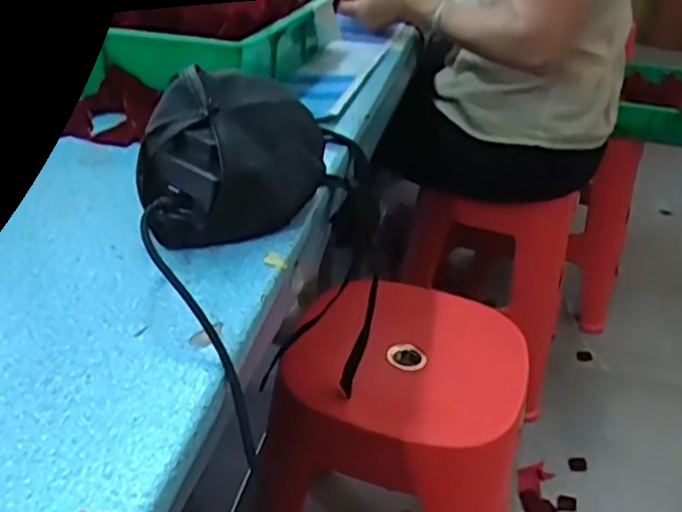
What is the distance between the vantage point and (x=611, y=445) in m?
1.35

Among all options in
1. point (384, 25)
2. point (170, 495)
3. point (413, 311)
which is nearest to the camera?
point (170, 495)

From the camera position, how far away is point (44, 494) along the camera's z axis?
318 millimetres

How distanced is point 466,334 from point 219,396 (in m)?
0.55

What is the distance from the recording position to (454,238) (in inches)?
63.13

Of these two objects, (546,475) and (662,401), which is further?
(662,401)

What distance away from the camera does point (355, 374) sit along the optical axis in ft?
2.57

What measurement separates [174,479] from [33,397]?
98 millimetres

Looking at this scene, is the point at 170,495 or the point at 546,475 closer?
the point at 170,495

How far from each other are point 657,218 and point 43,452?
2.15 metres

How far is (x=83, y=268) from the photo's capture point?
47.8cm

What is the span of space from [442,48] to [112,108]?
2.158ft

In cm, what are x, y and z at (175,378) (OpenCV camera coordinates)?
(-9.4, 6.9, 38.7)

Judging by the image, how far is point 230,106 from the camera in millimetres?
566

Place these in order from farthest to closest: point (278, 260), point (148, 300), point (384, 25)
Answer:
1. point (384, 25)
2. point (278, 260)
3. point (148, 300)

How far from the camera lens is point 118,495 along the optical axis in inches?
12.54

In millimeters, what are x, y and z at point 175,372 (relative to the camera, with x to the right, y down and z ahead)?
(-95, 66, 391)

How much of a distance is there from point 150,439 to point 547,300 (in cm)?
141.2

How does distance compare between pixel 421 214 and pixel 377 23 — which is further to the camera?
pixel 421 214

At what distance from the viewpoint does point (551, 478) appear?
1.28m

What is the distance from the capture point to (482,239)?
1.59m

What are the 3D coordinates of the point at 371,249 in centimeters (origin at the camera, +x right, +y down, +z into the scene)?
(7.3, -1.6, 162.0)

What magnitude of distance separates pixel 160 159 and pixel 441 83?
816mm
